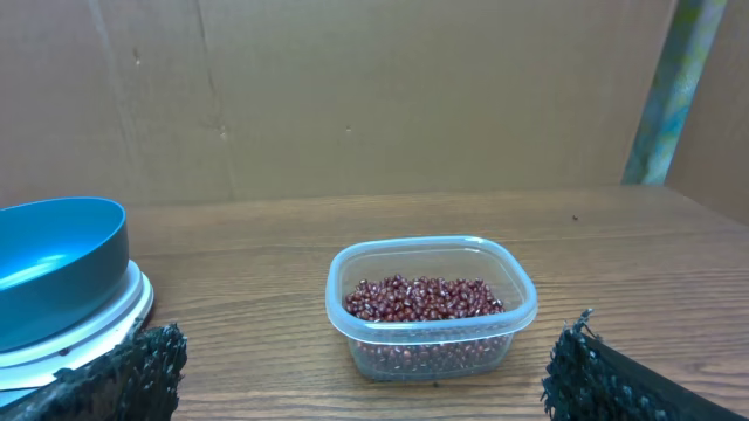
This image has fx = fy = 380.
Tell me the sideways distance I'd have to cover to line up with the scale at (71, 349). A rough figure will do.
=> 244 mm left
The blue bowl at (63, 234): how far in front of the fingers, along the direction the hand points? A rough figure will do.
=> 264 mm
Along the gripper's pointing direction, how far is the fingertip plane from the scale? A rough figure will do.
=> 157 mm
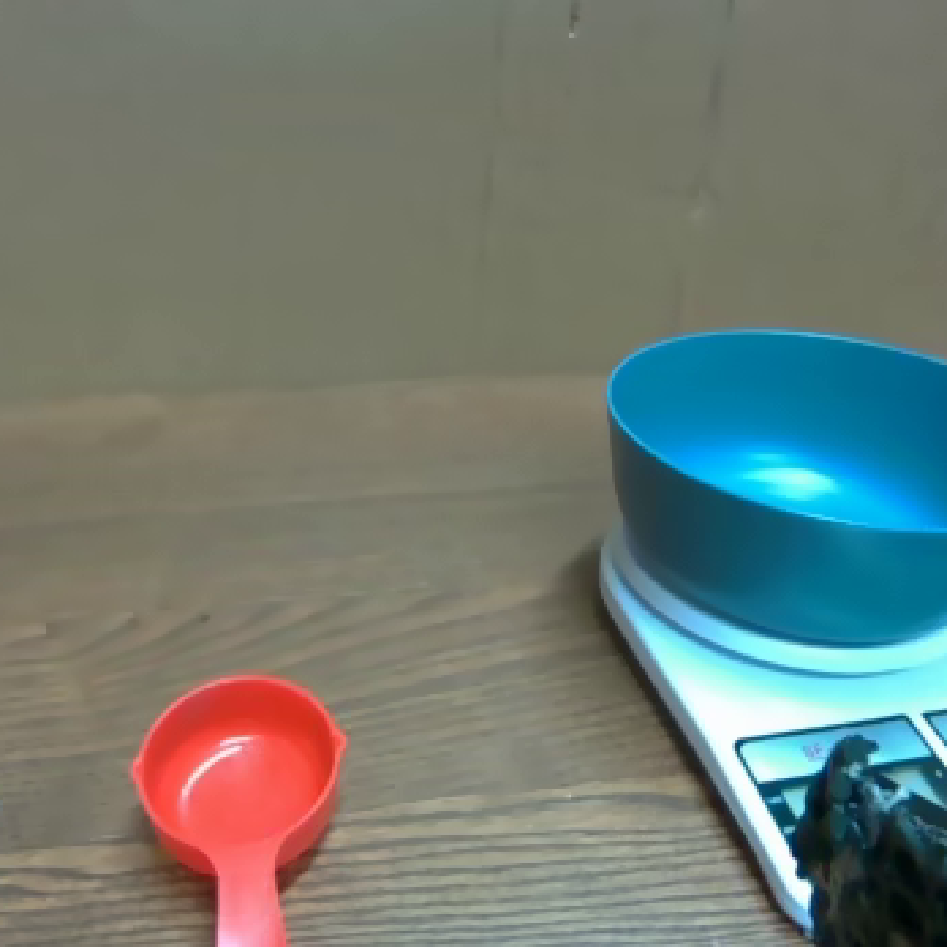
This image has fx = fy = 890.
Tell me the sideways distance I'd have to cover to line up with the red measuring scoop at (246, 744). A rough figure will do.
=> 52 mm left
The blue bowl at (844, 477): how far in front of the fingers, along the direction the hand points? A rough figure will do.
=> 296 mm
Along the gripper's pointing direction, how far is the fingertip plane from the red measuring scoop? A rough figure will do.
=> 168 mm
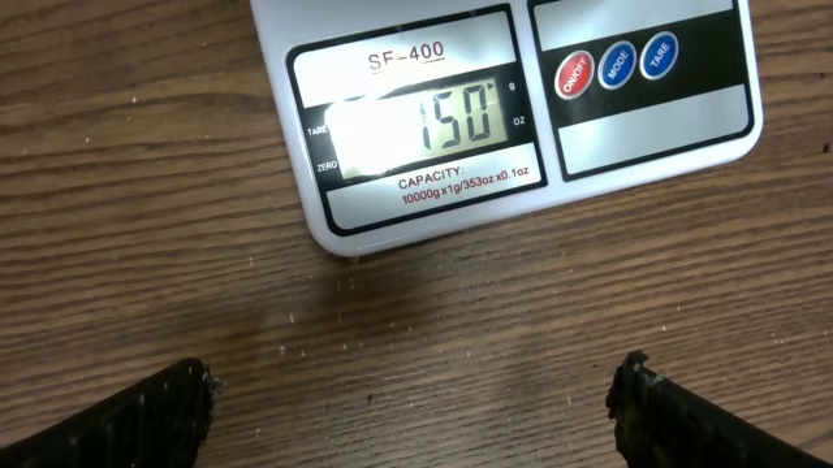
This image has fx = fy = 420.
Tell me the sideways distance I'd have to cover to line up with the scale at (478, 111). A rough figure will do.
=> 19 mm right
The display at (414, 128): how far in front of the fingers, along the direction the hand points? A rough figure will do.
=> 57 mm
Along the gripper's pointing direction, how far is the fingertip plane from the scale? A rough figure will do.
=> 60 mm
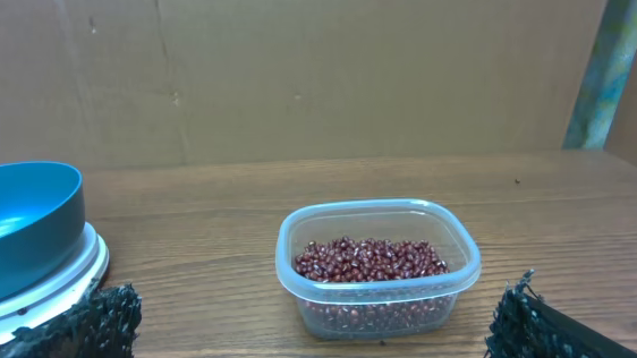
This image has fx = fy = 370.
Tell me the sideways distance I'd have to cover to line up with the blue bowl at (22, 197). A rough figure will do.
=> 316 mm left
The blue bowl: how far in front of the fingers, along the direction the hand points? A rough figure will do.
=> 264 mm
